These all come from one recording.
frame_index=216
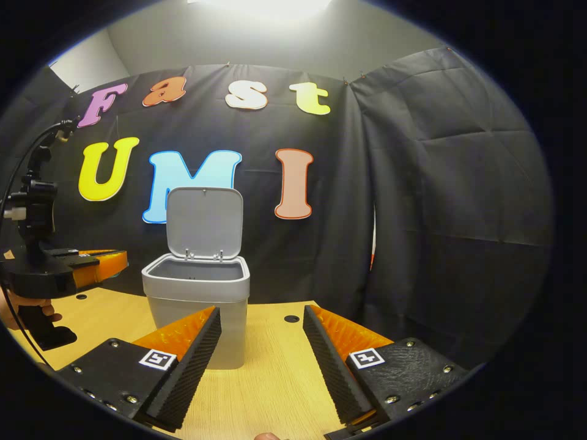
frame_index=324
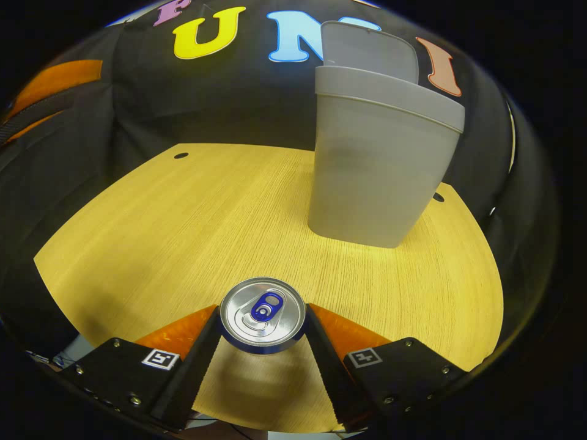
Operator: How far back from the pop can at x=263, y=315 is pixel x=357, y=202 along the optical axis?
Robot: Roughly 14.5 cm farther from the camera.
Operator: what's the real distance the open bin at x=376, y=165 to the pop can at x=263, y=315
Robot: About 21.8 cm apart.
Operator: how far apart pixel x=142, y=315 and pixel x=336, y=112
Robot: Just about 37.0 cm.
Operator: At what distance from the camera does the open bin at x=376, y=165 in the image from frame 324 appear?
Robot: Looks like 21.8 cm.
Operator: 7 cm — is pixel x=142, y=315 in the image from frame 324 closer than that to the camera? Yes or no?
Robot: no
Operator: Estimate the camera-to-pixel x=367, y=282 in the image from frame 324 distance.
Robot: 25.3 cm or so.
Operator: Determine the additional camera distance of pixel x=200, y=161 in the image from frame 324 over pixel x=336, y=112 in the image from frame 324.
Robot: I'd say 32.6 cm.
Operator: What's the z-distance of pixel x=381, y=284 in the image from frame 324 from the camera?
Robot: Roughly 25.1 cm from the viewpoint.
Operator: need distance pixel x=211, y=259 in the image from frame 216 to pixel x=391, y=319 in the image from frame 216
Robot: approx 72.1 cm
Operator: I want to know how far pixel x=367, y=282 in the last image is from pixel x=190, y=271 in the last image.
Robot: Approximately 25.2 cm.
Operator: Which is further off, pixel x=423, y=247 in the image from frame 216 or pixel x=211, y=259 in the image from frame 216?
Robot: Looks like pixel x=423, y=247 in the image from frame 216.
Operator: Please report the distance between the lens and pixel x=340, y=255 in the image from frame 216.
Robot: Pixel x=340, y=255 in the image from frame 216 sits about 79.8 cm away.
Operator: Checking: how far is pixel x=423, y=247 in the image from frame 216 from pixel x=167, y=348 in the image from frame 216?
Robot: 74.2 cm or so.
